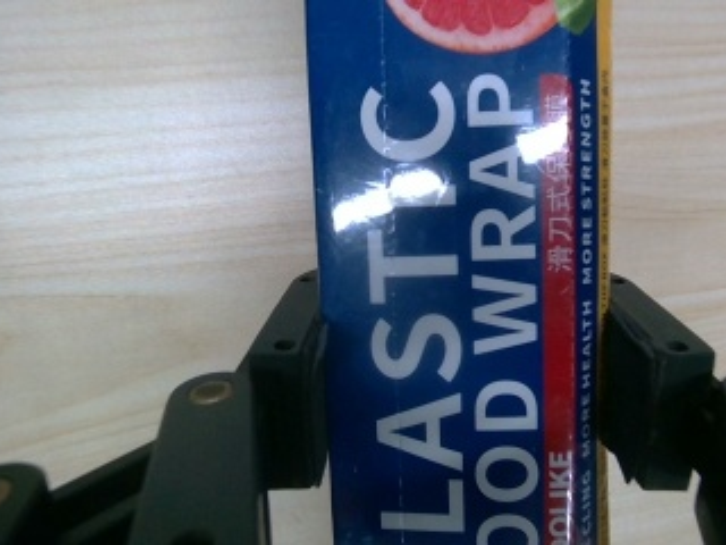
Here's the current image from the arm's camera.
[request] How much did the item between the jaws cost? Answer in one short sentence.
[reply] I can't tell its price from the photo.
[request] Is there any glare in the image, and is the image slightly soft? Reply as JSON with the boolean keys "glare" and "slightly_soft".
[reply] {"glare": true, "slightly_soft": true}
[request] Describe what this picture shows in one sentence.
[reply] A black two-jaw gripper is positioned on either side of a blue box of plastic food wrap above a pale wood-grain surface.
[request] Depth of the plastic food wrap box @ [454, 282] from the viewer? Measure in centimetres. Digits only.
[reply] 7.8
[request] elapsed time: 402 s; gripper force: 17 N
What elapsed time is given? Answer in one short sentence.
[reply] The elapsed time is 402 s.
